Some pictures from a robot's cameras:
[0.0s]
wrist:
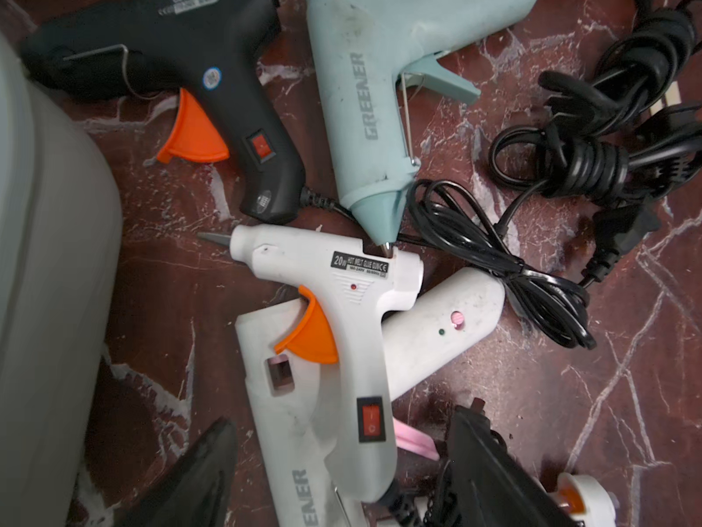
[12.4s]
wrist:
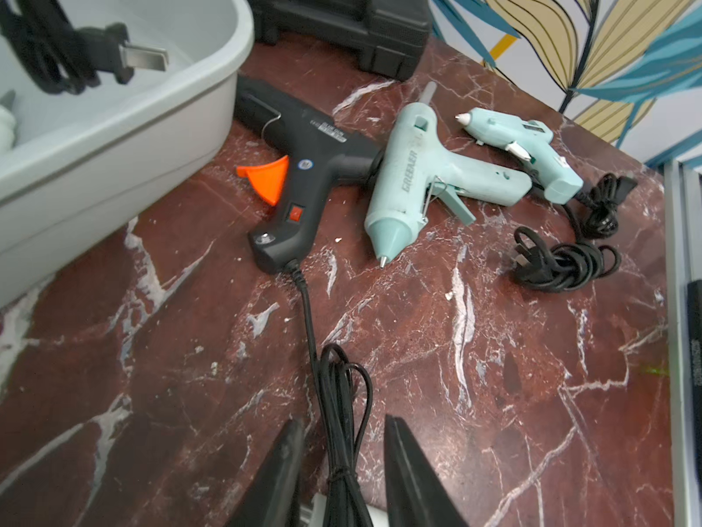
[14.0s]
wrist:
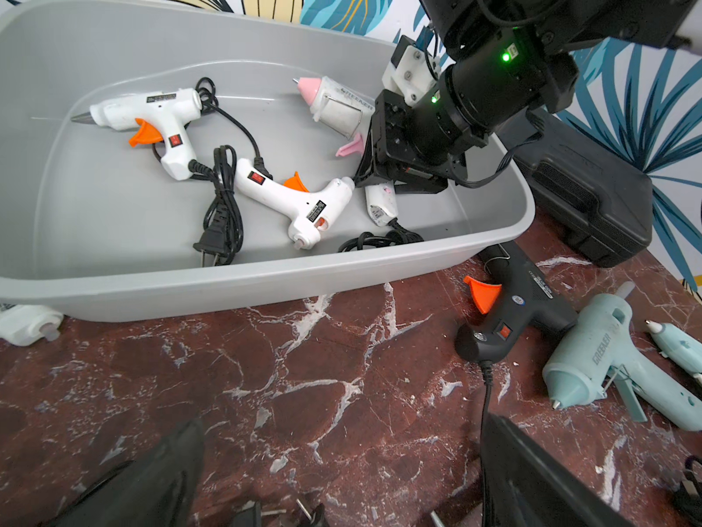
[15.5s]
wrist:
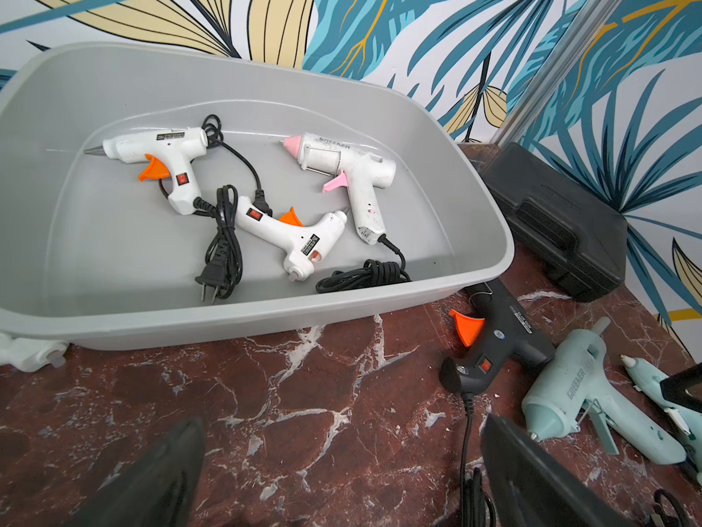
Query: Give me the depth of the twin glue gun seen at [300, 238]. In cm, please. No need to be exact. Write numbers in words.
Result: Thirty-two centimetres
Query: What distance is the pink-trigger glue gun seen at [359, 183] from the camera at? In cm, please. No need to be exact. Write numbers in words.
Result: Forty centimetres
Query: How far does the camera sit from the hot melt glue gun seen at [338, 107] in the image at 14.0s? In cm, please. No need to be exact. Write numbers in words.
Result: Thirty-five centimetres
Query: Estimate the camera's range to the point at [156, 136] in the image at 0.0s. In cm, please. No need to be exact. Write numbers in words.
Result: Nineteen centimetres
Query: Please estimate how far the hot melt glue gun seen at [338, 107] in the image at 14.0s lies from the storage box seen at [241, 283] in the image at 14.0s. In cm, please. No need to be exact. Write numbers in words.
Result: Twenty-six centimetres
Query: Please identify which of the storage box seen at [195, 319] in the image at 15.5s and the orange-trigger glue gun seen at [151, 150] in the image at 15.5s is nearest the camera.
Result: The storage box
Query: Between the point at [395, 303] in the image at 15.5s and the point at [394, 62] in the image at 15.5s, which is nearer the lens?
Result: The point at [395, 303] in the image at 15.5s
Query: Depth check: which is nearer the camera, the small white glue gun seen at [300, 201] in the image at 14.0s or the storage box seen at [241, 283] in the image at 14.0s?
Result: The storage box
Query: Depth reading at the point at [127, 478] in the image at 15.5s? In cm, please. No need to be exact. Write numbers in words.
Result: Seven centimetres
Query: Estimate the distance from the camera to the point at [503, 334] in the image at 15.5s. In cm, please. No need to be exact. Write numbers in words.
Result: Thirty-three centimetres
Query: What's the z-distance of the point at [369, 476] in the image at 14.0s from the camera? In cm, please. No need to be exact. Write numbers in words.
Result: Twenty-two centimetres
